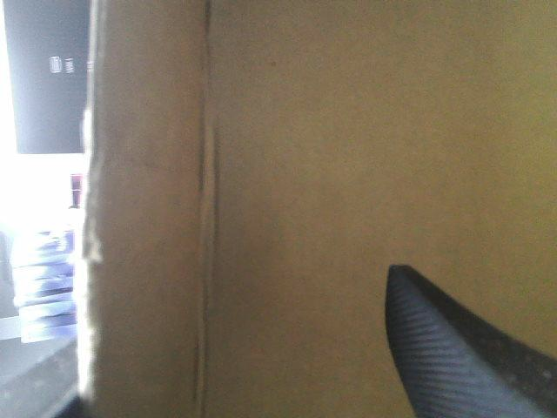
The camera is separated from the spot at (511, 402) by 60 millimeters.
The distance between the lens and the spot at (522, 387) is 63 millimeters.
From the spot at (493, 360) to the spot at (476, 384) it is 5 millimeters.
